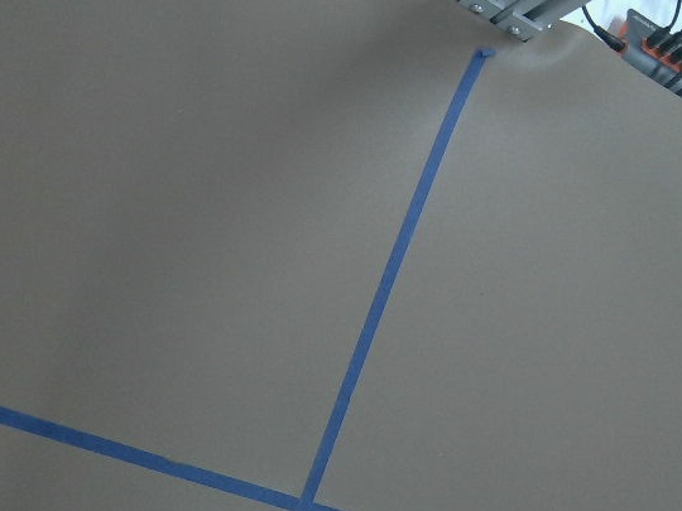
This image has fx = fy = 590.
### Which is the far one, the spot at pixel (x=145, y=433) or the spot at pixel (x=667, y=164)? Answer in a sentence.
Seen from the camera, of the spot at pixel (x=145, y=433) and the spot at pixel (x=667, y=164) the further one is the spot at pixel (x=667, y=164).

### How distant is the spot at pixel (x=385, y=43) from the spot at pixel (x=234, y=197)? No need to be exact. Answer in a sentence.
Going straight from the spot at pixel (x=234, y=197) to the spot at pixel (x=385, y=43) covers 6 in.

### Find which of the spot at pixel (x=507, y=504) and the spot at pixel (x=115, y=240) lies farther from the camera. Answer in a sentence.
In this photo, of the spot at pixel (x=507, y=504) and the spot at pixel (x=115, y=240), the more distant one is the spot at pixel (x=507, y=504).

